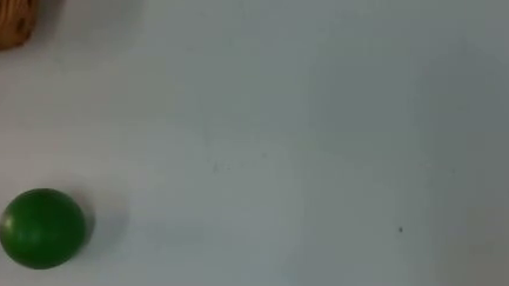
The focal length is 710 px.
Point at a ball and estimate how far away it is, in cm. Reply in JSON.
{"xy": [42, 224], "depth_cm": 38.5}
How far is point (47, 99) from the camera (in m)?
0.441
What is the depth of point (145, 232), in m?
0.415
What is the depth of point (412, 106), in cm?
41.3
